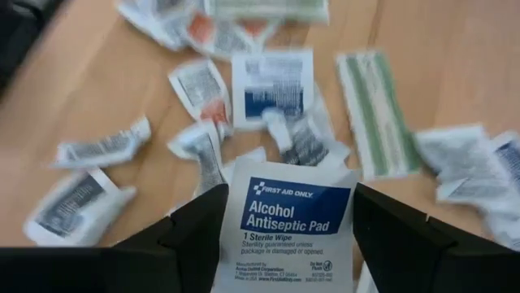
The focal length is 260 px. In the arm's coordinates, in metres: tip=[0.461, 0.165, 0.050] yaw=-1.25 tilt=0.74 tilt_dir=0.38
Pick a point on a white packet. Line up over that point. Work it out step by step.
White packet: at (80, 207)
Where the gripper would land: (287, 191)
Offset right in the image ≈ -0.116 m
Offset up in the image ≈ -0.001 m
Image right, in the arm's axes = (cos(yaw), sin(yaw)) = (cos(-1.25), sin(-1.25)) = (0.315, -0.949)
Image up, in the arm's axes = (-sin(yaw), cos(yaw)) = (0.949, 0.315)
Move = offset right · image right + offset up · image up = -0.116 · (0.315, -0.949) + (-0.001) · (0.949, 0.315) = (-0.037, 0.110) m
New position = tip + move = (0.461, 0.165) + (-0.037, 0.110) = (0.424, 0.275) m
Distance to move = √((-0.037)² + 0.110²) = 0.116 m
Lined up to begin with (within 0.02 m)? 0.116 ≥ 0.02, so no
